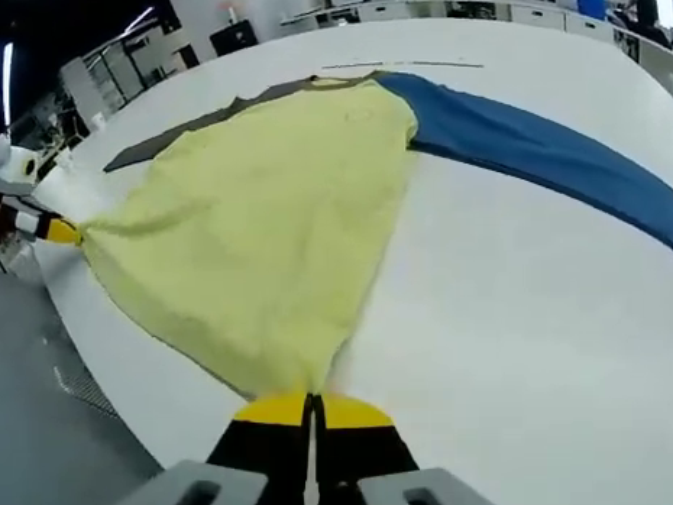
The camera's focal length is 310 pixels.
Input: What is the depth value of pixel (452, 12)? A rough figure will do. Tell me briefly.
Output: Roughly 328 cm from the viewpoint.
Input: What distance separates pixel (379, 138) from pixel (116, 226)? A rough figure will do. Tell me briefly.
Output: Just about 29 cm.
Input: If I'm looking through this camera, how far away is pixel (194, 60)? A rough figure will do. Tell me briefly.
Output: Depth: 263 cm.
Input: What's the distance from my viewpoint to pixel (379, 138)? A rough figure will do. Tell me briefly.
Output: 25 cm from the camera.
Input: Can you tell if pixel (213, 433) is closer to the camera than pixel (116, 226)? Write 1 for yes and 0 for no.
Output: 1
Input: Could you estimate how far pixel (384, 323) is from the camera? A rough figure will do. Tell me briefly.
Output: Roughly 15 cm.
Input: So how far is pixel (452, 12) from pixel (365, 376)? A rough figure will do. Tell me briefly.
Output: Estimated: 512 cm.
